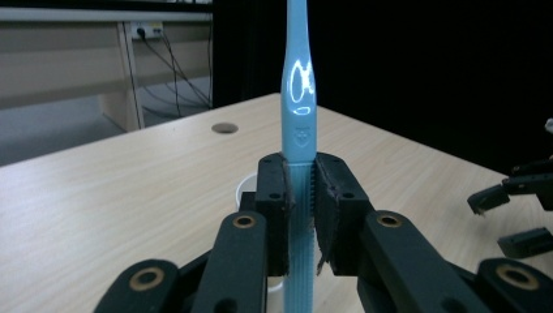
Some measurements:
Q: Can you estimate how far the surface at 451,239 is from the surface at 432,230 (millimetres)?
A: Roughly 22 millimetres.
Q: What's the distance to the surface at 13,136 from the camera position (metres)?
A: Roughly 1.161 metres.
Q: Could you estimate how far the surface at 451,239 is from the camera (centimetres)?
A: Roughly 33.1 centimetres.
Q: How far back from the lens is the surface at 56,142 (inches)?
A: Roughly 50.5 inches.
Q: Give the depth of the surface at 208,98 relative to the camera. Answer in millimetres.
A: Roughly 1758 millimetres.
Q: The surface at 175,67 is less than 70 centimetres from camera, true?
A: Nope.
